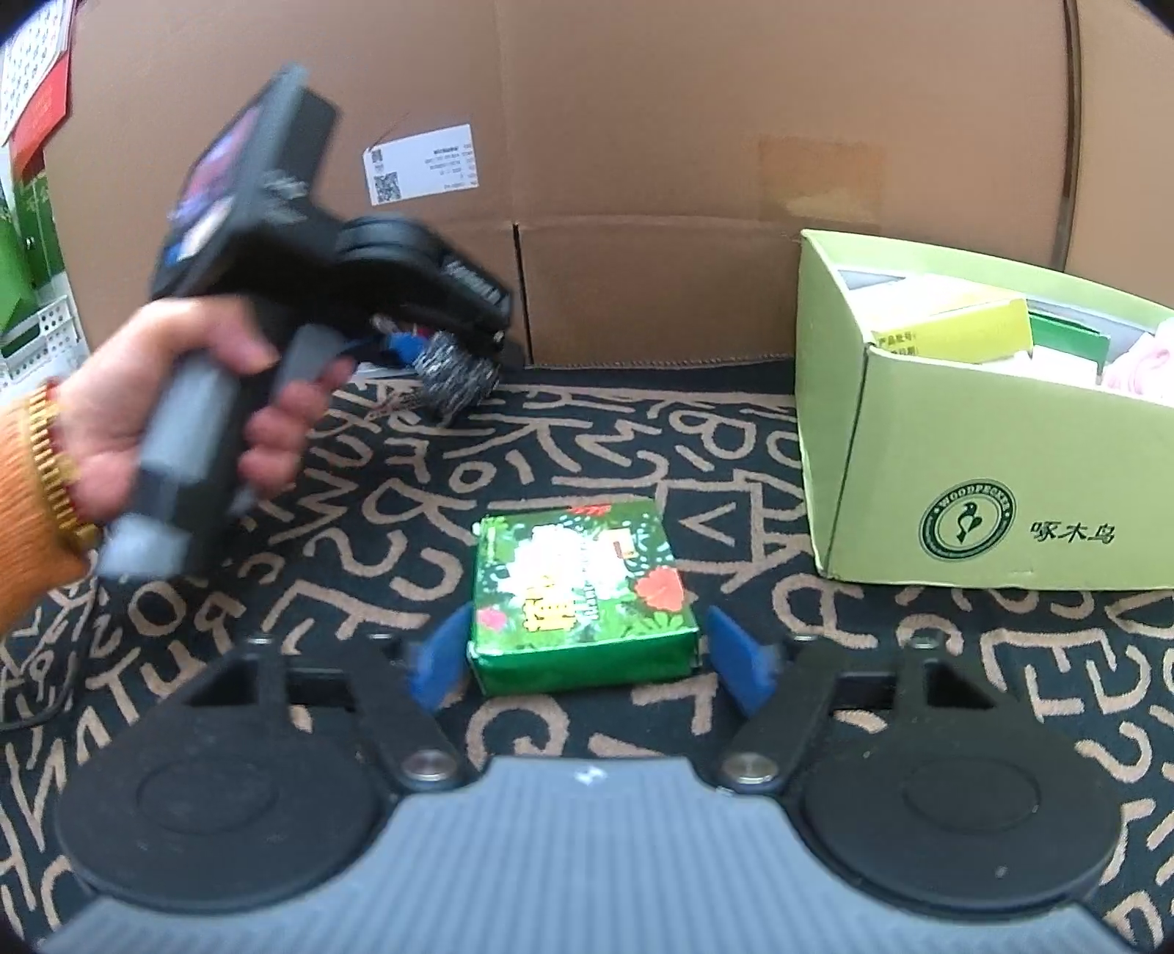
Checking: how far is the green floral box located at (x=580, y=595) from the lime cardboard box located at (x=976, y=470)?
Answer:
Approximately 4.8 inches.
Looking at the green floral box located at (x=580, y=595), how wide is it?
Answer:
Approximately 2.2 inches.
